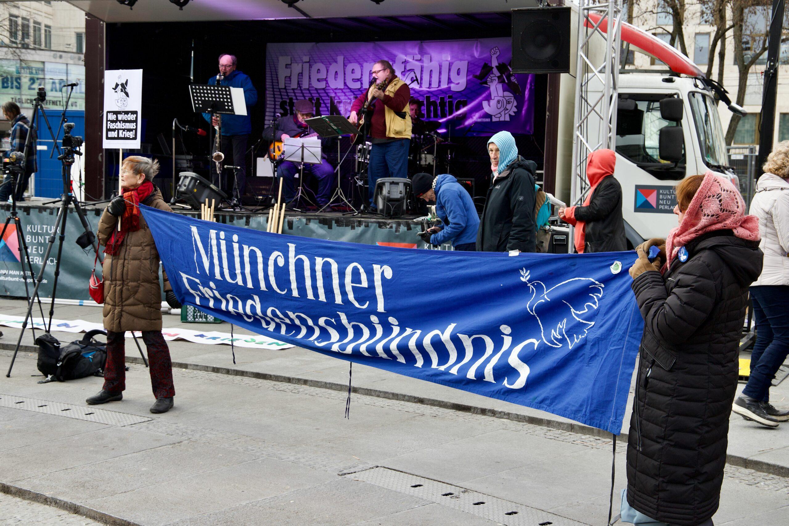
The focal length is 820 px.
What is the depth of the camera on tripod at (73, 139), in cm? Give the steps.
Endpoints: (72, 122), (72, 149)
True size ≈ 25.3 cm
Apparent size = 149 - 122 = 27 px
Distance from the camera = focal length × true size / apparent size = 820 × 25.3 / 27 = 768.4 cm
